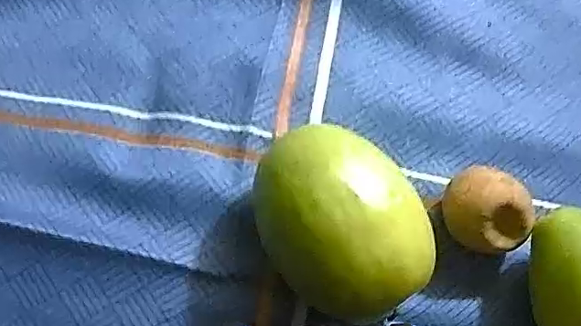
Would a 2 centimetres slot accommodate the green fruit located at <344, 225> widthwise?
no
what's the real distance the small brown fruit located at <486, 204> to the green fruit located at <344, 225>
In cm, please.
4.3
